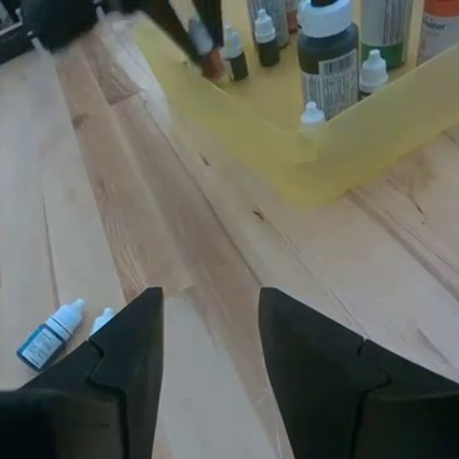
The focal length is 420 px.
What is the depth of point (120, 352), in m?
0.071
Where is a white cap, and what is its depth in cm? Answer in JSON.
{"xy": [325, 21], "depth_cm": 23.8}
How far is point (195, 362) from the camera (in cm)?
22.1
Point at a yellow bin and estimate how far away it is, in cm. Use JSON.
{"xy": [316, 163], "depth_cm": 23.2}
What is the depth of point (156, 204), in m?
0.315
